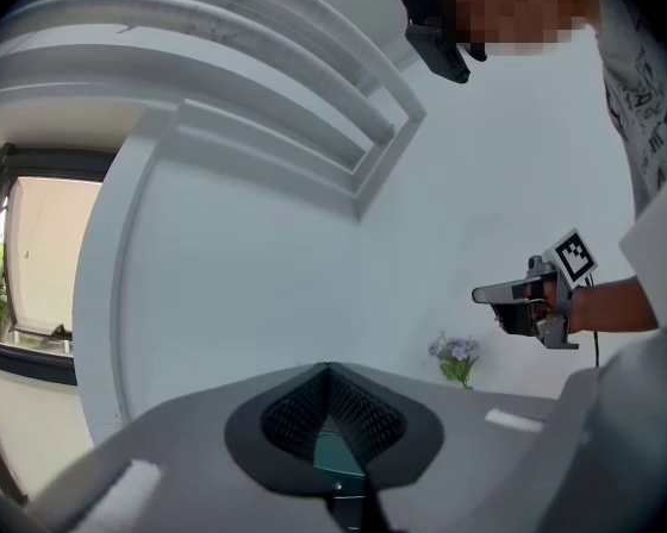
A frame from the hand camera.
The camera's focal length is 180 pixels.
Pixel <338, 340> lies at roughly 70.1 centimetres from the camera.
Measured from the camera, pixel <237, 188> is 54.3 centimetres away.
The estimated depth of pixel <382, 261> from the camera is 83.4 centimetres.
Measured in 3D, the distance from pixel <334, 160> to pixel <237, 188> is 63.2 centimetres.
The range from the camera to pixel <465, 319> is 53.2 centimetres.
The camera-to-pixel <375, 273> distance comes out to 85.6 centimetres.
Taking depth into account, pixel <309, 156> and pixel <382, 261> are 63.4 centimetres apart.
